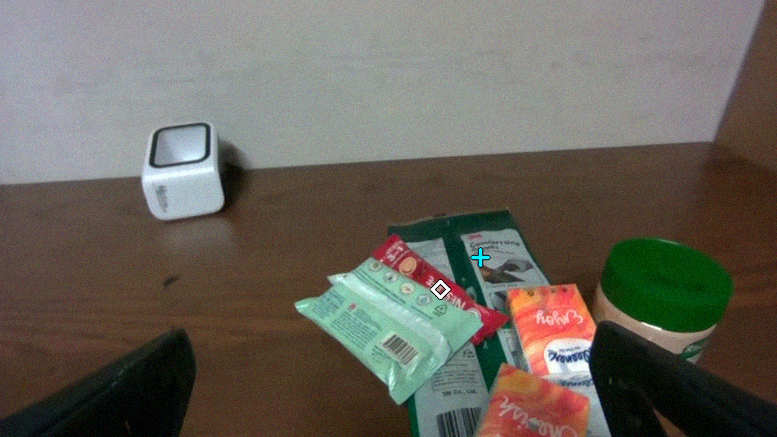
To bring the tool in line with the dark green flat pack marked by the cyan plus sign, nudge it right.
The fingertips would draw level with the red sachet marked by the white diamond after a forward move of 20.4 cm.
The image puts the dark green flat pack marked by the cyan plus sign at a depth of 37.2 cm.
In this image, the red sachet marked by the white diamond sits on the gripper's right.
